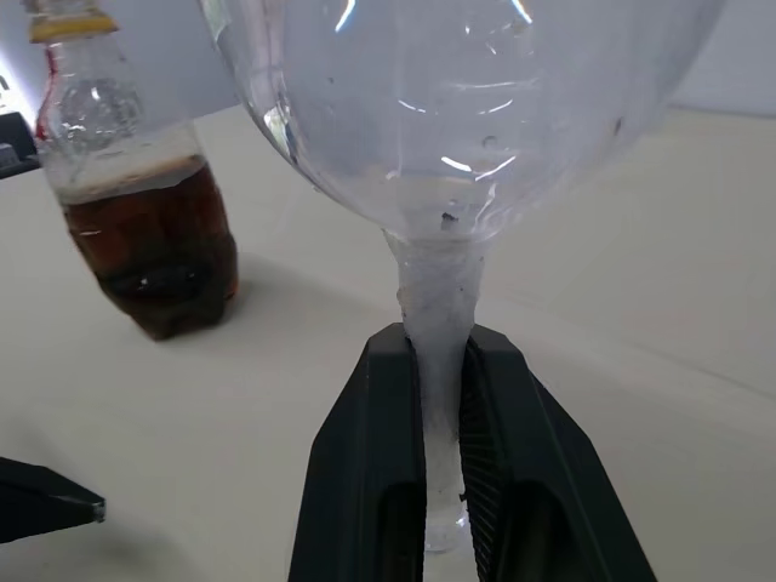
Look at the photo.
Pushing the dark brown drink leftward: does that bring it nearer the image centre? no
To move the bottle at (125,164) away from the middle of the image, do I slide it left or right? left
